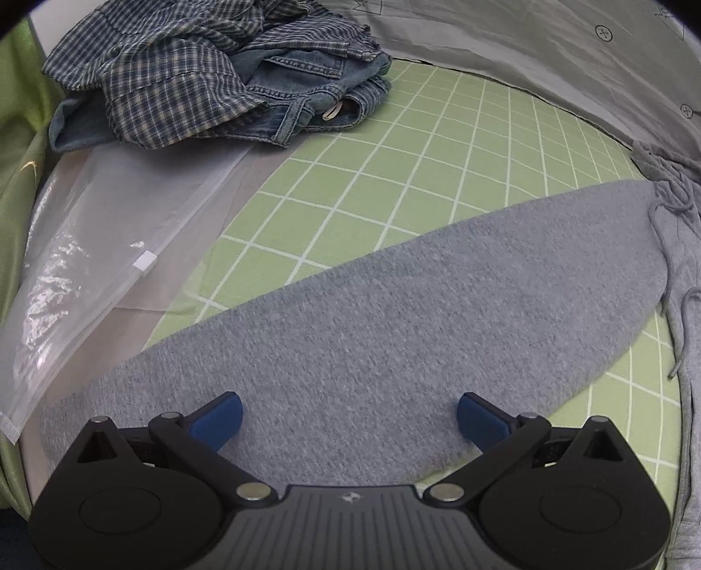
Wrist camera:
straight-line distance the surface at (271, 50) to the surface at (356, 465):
37.0 cm.
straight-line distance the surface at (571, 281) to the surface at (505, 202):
8.2 cm.
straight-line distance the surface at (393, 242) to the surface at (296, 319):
8.0 cm.
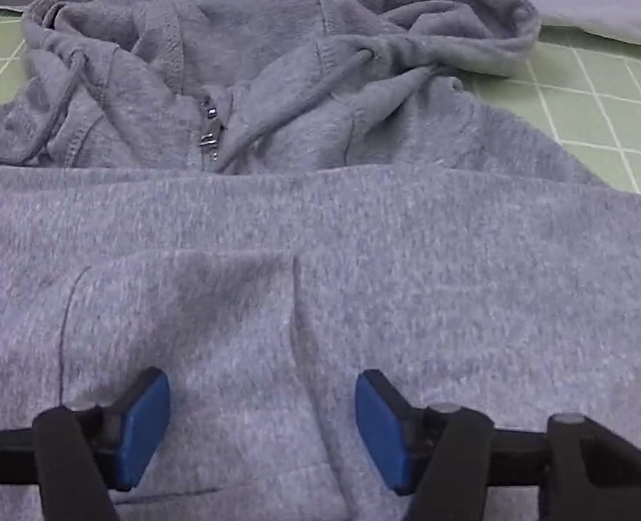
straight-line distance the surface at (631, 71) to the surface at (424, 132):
18.7 cm.
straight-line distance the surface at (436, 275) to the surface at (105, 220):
11.0 cm.
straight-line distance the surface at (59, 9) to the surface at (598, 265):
29.7 cm.
